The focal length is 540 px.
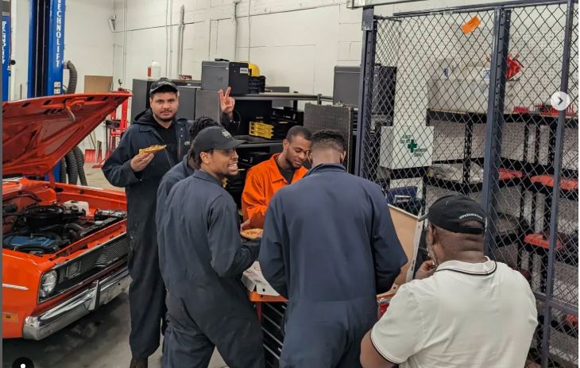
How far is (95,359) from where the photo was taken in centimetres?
398

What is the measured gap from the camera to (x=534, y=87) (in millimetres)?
4168

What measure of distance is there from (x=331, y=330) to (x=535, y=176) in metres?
2.86

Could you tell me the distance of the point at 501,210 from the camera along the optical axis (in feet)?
12.5

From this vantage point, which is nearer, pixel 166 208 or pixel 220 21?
pixel 166 208

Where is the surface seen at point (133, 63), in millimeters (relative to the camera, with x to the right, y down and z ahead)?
(-3953, -3042, 13539)

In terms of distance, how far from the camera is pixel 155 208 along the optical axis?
382 cm

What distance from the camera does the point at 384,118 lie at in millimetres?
4066

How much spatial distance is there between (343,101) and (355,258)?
3032 mm

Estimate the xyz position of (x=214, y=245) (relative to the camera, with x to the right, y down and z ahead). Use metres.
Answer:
(-0.38, 0.31, 2.70)

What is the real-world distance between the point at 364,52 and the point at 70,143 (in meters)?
2.61

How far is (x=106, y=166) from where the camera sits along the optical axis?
12.7ft

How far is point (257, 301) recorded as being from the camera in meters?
3.13

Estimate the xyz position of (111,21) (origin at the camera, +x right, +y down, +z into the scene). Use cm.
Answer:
(-473, -430, 1425)

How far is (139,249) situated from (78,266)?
19.0 inches

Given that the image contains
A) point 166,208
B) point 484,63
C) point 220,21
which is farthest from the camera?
point 220,21

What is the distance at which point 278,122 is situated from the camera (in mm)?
5605

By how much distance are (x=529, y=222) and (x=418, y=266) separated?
5.97 ft

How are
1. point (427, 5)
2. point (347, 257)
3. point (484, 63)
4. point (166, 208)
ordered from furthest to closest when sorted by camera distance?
1. point (427, 5)
2. point (484, 63)
3. point (166, 208)
4. point (347, 257)

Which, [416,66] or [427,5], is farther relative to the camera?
[427,5]

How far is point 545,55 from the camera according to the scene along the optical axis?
4.34 m

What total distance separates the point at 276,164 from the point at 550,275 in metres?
2.11

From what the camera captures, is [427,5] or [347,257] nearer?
[347,257]
